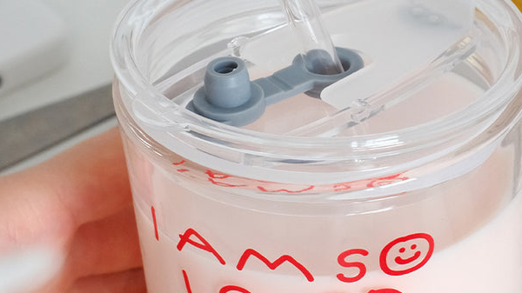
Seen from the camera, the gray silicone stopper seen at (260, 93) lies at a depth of 30.4 cm.
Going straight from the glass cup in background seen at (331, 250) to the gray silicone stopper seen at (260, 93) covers 3.2 cm.
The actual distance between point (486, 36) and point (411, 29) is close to 1.5 cm.
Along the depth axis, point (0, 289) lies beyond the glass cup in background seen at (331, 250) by 6.6 cm.
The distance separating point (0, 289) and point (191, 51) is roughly 7.4 cm.
